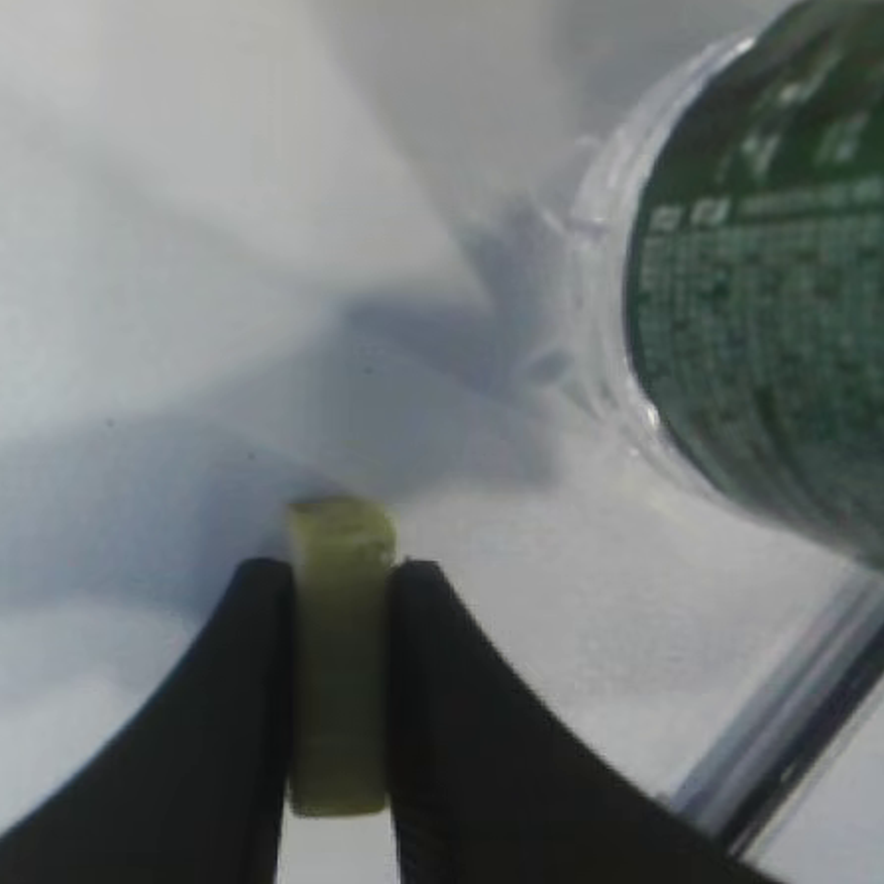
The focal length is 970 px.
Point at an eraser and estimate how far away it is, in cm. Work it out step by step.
Location: (341, 676)
Opposite edges: (341, 496), (341, 817)
Apparent size = 817 - 496 = 321 px
Real size ≈ 3.7 cm
Distance from the camera = focal length * real size / apparent size = 970 * 3.7 / 321 = 11.2 cm
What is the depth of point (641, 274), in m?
0.096
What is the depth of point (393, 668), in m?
0.107
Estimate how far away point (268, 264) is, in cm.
12.5
